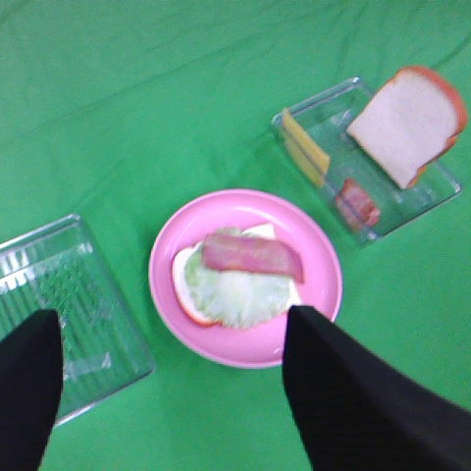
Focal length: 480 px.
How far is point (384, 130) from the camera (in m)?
0.547
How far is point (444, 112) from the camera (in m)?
0.485
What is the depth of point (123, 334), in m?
0.515
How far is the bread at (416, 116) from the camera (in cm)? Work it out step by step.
True span ≈ 11.3 cm
Opposite edges: (374, 159), (449, 83)
Span in pixels = √((449 − 374)² + (159 − 83)²) = 107 px
Depth = focal length × true span ÷ span in pixels = 480 × 11.3 ÷ 107 = 50.7 cm
